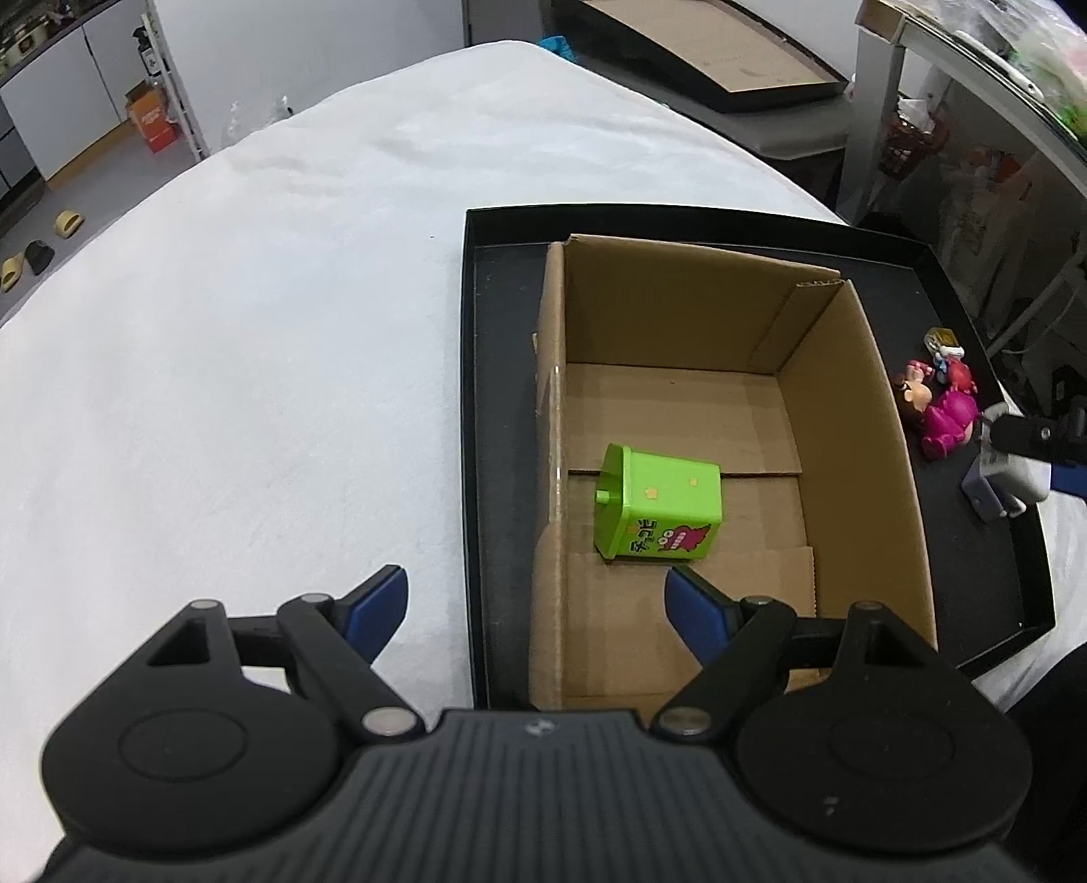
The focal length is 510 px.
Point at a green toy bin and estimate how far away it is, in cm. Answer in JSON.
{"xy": [656, 507], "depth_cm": 20.3}
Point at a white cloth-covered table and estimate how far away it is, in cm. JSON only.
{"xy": [238, 340], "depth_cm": 30.6}
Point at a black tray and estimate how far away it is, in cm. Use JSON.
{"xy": [503, 422], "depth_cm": 27.6}
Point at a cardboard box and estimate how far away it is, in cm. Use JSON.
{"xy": [680, 327], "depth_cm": 25.1}
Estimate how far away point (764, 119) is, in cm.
49.5
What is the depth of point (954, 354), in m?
0.285
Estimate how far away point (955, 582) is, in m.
0.238
